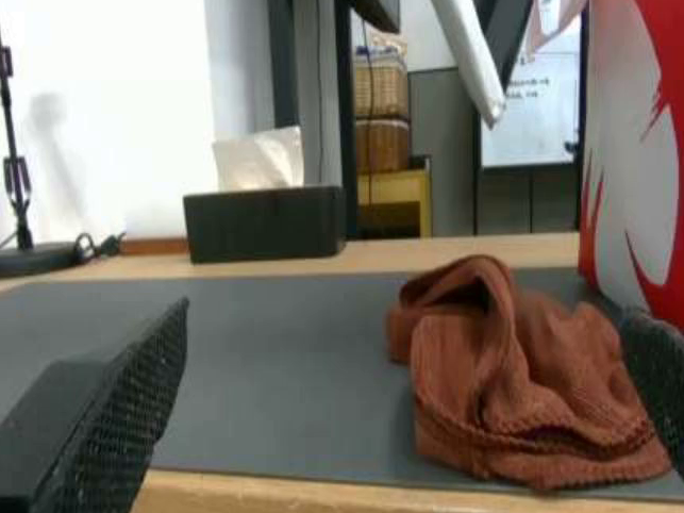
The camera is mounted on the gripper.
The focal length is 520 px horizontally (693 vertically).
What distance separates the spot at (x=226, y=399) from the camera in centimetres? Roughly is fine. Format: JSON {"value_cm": 36}
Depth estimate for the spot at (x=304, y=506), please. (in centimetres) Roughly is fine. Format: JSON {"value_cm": 26}
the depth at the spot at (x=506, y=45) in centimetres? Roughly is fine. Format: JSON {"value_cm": 104}
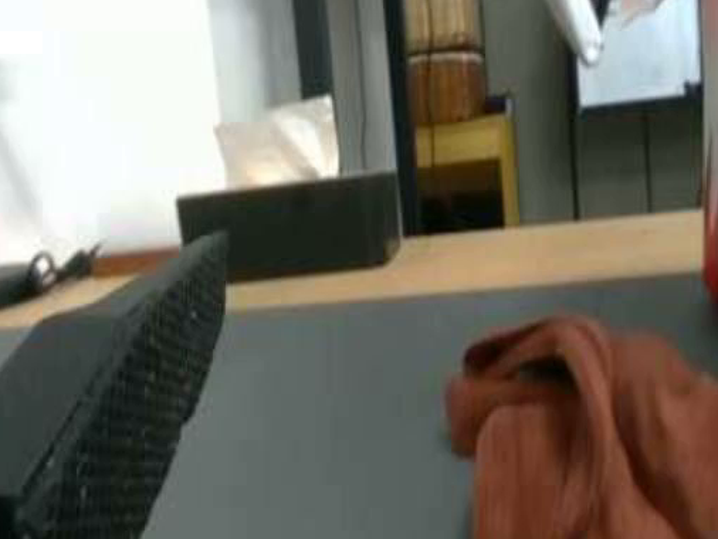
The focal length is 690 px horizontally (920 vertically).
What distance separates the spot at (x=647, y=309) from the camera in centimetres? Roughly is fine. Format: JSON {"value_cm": 51}
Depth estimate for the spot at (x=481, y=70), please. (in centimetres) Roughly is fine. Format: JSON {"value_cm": 248}
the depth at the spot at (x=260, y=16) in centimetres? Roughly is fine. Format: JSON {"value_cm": 111}
